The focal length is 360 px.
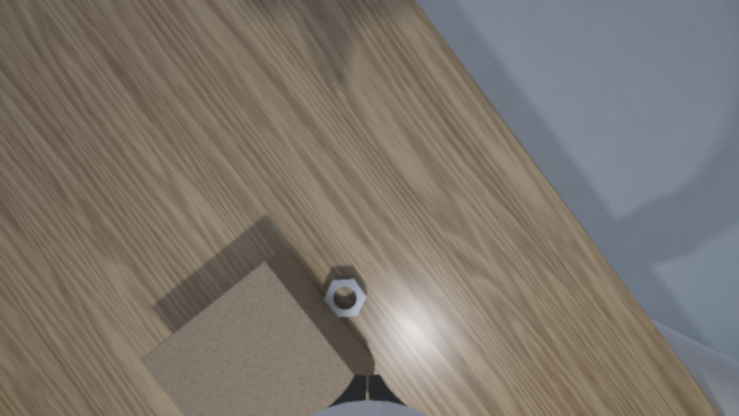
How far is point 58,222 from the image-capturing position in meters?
0.41

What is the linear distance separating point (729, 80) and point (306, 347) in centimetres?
129.2

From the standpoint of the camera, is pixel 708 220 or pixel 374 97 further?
pixel 708 220

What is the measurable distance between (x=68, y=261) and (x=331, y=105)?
0.35 m

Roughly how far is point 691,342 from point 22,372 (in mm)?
861

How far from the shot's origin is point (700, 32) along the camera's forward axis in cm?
96.8

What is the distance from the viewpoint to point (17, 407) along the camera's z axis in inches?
16.67

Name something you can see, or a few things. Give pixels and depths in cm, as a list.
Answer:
- nut (341, 306): 38.1 cm
- box (261, 350): 33.2 cm

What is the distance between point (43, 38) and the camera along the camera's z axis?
0.40 m

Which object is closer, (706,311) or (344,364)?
(344,364)

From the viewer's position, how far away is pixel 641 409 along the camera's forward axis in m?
0.38

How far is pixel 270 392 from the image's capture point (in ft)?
1.09

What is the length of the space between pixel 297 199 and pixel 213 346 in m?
0.16

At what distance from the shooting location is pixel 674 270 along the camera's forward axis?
39.49 inches

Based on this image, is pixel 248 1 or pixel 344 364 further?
pixel 248 1

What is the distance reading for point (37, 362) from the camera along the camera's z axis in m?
0.42

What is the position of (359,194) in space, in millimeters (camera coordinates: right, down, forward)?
(-10, -14, 387)

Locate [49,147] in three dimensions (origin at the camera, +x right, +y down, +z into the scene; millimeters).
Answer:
(-358, -68, 405)
